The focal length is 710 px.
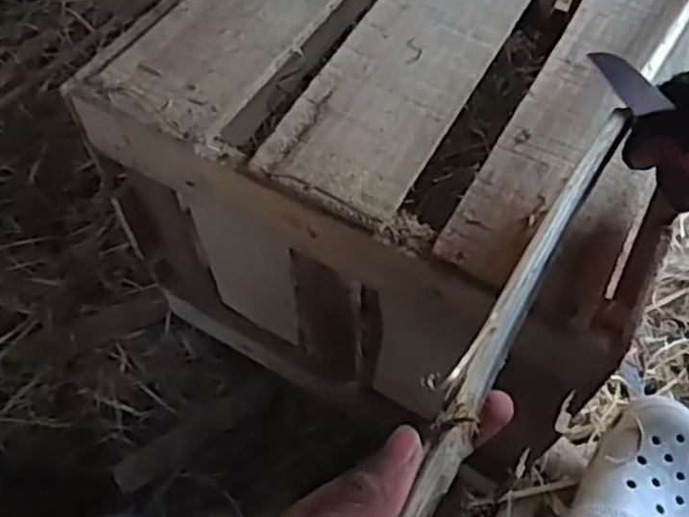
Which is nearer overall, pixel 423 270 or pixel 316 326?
pixel 423 270

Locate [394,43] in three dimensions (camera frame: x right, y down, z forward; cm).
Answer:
(3.4, -14.6, 46.9)

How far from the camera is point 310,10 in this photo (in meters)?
0.48

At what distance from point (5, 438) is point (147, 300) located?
20.3 cm

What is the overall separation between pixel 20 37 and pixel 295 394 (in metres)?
0.63

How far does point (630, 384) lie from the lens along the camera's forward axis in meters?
0.81

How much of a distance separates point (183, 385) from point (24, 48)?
51.7 cm

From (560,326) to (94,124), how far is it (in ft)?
1.05

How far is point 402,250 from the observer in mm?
400

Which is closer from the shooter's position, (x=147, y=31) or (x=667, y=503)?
(x=147, y=31)

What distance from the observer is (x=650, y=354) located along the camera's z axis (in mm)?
836

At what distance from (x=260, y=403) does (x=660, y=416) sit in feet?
1.26

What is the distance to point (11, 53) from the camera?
952 millimetres

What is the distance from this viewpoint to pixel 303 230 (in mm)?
436

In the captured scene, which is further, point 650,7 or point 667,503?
point 667,503

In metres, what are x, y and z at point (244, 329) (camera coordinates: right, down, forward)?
(-0.095, 0.066, 0.698)

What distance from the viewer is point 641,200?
406 millimetres

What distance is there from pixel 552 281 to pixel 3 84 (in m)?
0.83

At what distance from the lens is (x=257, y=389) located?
749mm

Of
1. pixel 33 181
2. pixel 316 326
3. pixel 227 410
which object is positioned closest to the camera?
pixel 316 326

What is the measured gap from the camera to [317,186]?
0.41 metres

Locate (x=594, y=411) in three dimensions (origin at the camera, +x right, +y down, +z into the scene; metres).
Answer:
(0.265, 0.160, 0.754)

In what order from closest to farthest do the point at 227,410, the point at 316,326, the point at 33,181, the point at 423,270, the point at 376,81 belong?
1. the point at 423,270
2. the point at 376,81
3. the point at 316,326
4. the point at 227,410
5. the point at 33,181
